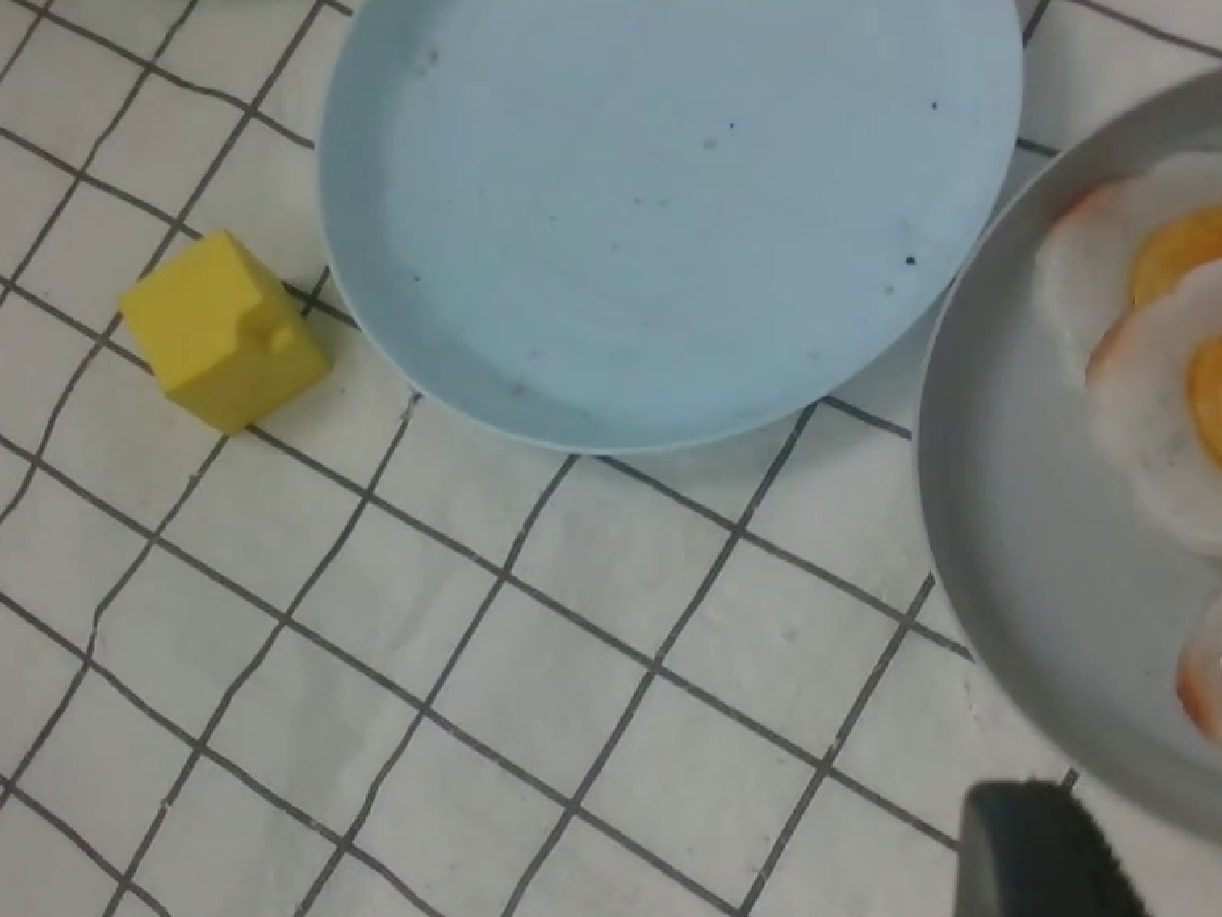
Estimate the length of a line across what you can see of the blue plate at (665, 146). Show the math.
Real size ≈ 18.1 cm
Edges: (320, 192), (996, 192)
Size in pixels = 996 - 320 = 676 px
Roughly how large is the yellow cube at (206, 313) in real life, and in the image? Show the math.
Real size ≈ 4.7 cm
Edges: (171, 260), (271, 411)
Size in pixels = √((271 - 171)² + (411 - 260)²) = 181 px
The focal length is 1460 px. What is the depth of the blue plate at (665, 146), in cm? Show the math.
Depth = focal length · real size / size in pixels = 1460 · 18.1 / 676 = 39.1 cm
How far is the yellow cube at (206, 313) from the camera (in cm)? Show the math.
Depth = focal length · real size / size in pixels = 1460 · 4.7 / 181 = 37.9 cm
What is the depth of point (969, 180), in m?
0.37
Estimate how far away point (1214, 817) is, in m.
0.31
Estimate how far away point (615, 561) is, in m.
0.37
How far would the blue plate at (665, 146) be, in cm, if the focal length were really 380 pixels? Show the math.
Depth = focal length · real size / size in pixels = 380 · 18.1 / 676 = 10.2 cm
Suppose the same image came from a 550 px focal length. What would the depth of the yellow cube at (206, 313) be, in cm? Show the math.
Depth = focal length · real size / size in pixels = 550 · 4.7 / 181 = 14.3 cm
